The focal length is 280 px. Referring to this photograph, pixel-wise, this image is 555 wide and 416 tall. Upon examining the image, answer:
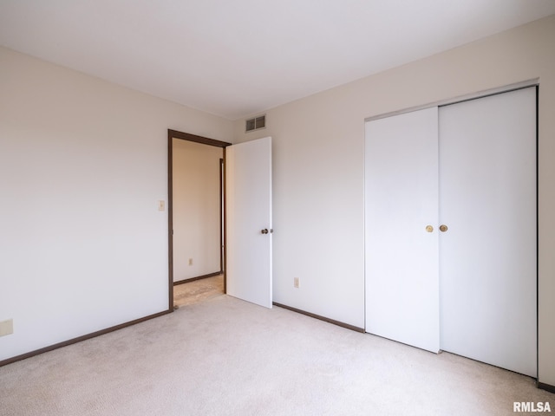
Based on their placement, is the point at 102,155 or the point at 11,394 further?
the point at 102,155

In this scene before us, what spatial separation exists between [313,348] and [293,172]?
186cm

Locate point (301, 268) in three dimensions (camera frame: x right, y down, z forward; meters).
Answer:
(0.27, 0.69, 3.19)

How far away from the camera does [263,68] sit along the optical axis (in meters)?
2.50

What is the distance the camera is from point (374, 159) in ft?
8.59

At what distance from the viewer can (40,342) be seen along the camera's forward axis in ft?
7.55

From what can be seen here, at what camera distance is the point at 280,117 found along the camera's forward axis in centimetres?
338

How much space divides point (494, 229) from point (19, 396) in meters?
3.46

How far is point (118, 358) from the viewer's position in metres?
2.22

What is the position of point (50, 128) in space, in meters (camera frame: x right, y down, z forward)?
(-1.94, -0.68, 2.37)

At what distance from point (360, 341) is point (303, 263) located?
0.99 metres

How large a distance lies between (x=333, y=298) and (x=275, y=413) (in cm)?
144

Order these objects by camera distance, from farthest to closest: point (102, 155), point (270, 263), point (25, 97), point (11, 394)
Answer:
point (270, 263) > point (102, 155) > point (25, 97) > point (11, 394)

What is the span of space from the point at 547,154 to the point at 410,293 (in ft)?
4.56

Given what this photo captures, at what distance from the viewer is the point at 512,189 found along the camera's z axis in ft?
6.58

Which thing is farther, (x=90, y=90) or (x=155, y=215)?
(x=155, y=215)

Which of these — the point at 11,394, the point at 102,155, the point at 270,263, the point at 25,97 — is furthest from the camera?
the point at 270,263

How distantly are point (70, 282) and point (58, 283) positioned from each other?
87mm

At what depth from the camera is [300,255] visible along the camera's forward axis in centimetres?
320

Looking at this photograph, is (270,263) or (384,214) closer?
(384,214)

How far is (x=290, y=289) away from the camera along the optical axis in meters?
3.29

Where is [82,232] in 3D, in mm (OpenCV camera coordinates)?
(-1793, 228, 2549)

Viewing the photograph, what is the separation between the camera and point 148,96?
9.93 feet
